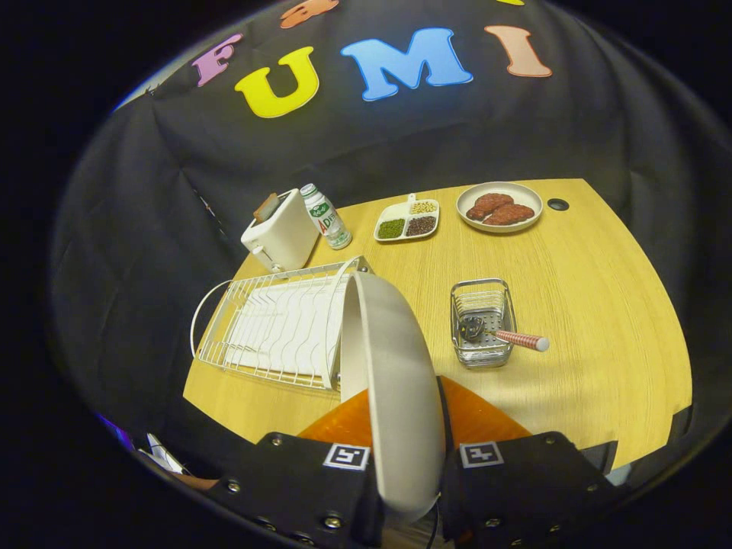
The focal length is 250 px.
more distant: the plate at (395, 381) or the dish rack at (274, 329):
The dish rack
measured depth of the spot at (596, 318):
24.4 centimeters
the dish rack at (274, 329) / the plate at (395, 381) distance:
48.4 centimeters
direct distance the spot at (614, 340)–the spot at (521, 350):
15.1 centimeters
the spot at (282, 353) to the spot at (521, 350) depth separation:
17.4 centimeters
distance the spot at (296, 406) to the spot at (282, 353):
12.5 centimeters
